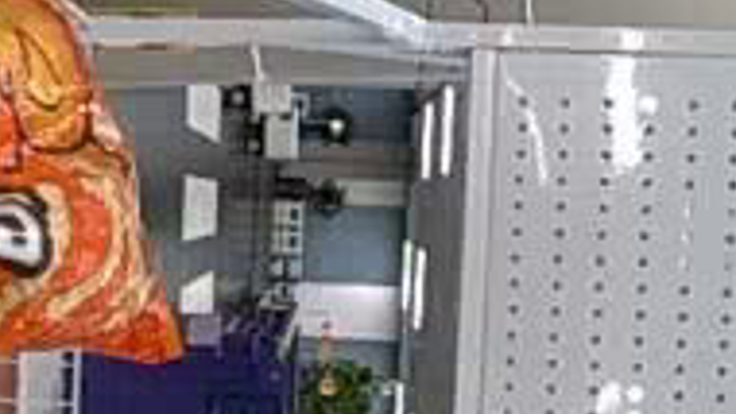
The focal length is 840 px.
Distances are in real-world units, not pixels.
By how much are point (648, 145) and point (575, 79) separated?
60 millimetres

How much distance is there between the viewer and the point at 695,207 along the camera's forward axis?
1.831 ft

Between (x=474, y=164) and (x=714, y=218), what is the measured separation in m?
0.149

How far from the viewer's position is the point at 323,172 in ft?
29.218

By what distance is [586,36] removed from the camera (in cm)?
55.9

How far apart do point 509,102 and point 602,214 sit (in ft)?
0.295

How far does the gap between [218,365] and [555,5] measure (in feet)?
4.705

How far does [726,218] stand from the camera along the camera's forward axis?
55.9cm

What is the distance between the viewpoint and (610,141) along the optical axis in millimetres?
556

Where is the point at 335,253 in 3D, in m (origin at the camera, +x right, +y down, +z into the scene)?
(-0.373, 0.487, 8.794)

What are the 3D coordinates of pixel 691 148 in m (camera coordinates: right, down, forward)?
(0.194, -0.035, 0.559)

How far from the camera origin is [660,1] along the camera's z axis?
2.205 metres

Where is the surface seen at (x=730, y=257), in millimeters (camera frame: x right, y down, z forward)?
(217, 32, 559)

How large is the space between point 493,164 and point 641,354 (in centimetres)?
14.8

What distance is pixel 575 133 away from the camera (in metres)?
0.555

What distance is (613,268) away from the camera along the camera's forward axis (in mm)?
553

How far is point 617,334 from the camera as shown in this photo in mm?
553
